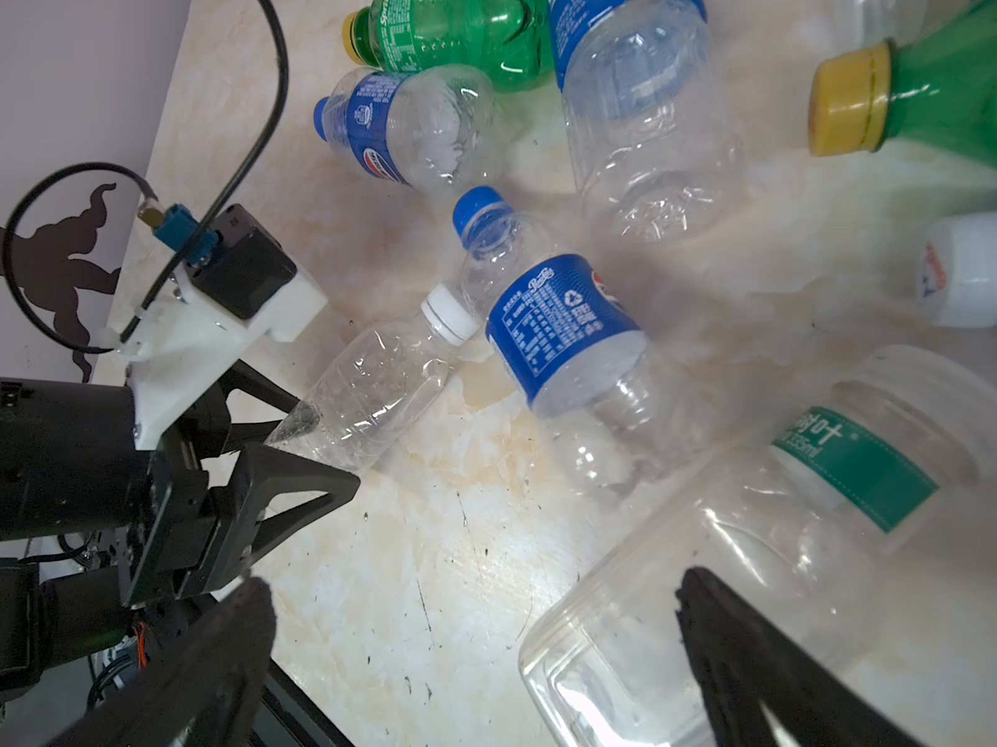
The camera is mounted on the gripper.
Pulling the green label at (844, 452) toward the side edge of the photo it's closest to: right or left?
right

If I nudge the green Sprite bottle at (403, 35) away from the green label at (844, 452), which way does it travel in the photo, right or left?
left

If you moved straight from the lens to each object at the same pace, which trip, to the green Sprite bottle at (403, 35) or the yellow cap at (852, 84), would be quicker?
the yellow cap

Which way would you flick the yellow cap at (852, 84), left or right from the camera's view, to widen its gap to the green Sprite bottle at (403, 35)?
right

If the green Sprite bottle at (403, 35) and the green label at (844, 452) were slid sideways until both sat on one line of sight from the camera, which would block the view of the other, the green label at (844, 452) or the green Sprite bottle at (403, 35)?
the green label

